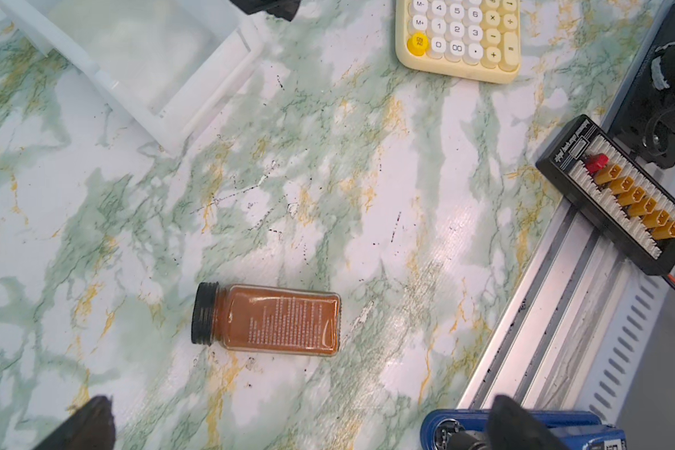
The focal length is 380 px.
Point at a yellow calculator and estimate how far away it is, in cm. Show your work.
Pixel: (458, 2)
Endpoints: (396, 3), (519, 24)
Span in pixels = sqrt((519 - 396)^2 + (24 - 3)^2) = 125 px
True span ≈ 12.3 cm
Distance from the camera = focal length * true span / span in pixels = 380 * 12.3 / 125 = 37.4 cm
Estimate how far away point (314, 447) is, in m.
0.300
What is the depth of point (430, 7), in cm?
36.8
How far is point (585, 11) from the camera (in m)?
0.427
